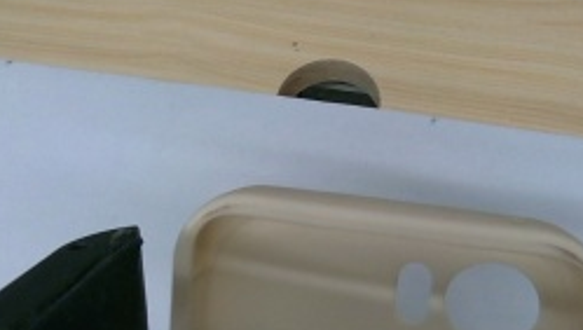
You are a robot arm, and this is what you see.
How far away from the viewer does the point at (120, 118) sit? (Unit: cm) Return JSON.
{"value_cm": 23.3}

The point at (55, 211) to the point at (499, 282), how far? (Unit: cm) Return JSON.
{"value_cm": 17.9}

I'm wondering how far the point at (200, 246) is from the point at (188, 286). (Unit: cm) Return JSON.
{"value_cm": 0.8}

